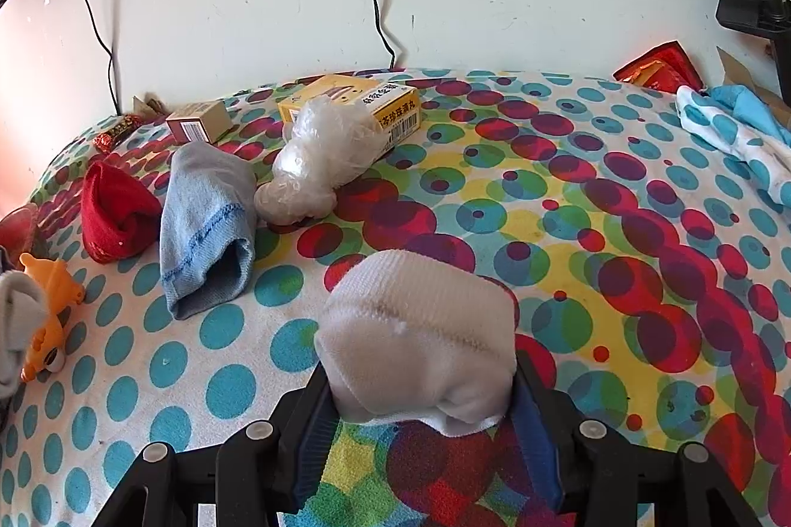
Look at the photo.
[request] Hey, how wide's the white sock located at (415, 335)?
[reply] About 5.4 centimeters.
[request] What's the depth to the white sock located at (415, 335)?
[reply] About 9.1 centimeters.
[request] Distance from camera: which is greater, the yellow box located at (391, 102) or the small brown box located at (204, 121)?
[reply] The small brown box.
